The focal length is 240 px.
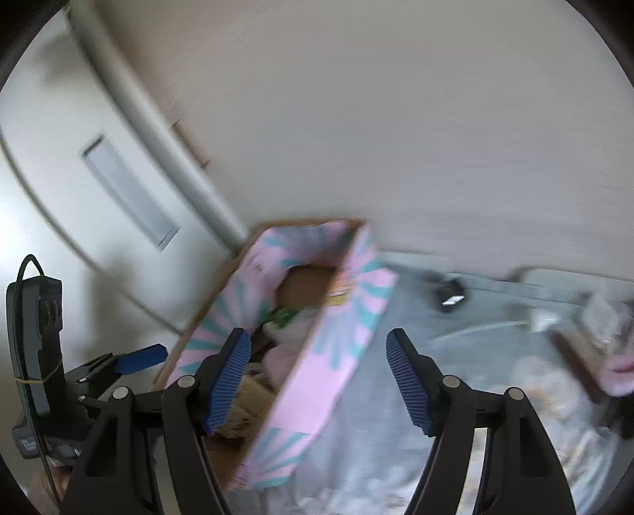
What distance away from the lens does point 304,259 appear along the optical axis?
0.384 m

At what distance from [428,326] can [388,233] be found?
127 mm

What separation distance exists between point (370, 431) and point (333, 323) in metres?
0.139

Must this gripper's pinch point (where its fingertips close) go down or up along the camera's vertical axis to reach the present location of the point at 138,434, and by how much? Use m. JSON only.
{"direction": "down", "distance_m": 0.023}

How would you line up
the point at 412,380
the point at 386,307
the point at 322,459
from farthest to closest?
the point at 386,307
the point at 322,459
the point at 412,380

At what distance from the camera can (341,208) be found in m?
0.296

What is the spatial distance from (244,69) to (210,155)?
0.148 m

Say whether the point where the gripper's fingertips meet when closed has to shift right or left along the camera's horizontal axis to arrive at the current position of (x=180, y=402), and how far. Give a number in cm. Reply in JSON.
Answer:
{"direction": "left", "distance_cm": 4.4}

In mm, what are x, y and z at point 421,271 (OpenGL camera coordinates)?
(140, -8, -302)

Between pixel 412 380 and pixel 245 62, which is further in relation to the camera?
pixel 245 62

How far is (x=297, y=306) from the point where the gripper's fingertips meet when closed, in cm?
22.2

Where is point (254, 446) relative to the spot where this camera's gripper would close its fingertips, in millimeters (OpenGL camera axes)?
(-57, -130, -44)

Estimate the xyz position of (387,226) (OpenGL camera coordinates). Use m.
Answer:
(0.086, 0.046, -0.279)

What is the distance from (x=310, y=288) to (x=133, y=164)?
1.054 feet

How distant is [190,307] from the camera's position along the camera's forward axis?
34.1 centimetres

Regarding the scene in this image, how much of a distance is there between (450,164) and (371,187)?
3.65 inches

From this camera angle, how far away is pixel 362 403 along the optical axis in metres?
0.251

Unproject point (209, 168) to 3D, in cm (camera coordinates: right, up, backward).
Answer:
(-15.8, 14.5, -31.9)

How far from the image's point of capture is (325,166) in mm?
256

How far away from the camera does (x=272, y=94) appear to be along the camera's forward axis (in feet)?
0.660

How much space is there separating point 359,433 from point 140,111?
508mm

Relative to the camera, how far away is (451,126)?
15.1 cm

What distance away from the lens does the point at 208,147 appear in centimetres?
29.2

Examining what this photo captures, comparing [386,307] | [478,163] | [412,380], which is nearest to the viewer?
[412,380]

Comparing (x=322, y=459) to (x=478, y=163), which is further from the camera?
(x=322, y=459)

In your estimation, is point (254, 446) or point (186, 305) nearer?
point (254, 446)

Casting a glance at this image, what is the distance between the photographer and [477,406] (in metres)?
0.060
